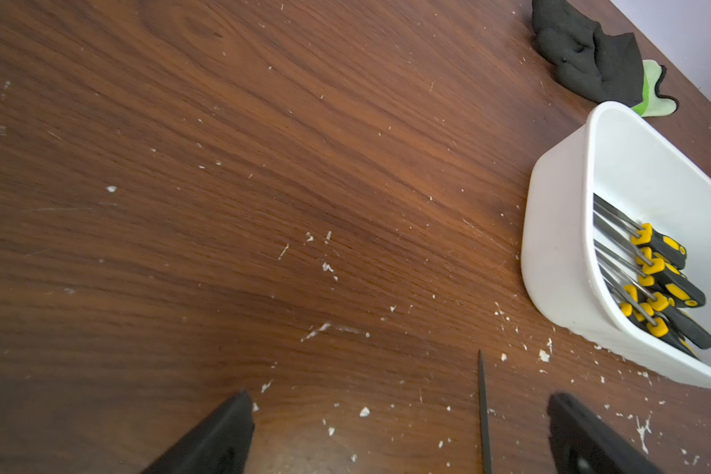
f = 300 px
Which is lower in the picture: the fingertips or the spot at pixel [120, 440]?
the spot at pixel [120, 440]

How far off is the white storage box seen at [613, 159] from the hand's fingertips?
27.7 centimetres

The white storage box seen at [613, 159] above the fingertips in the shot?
yes

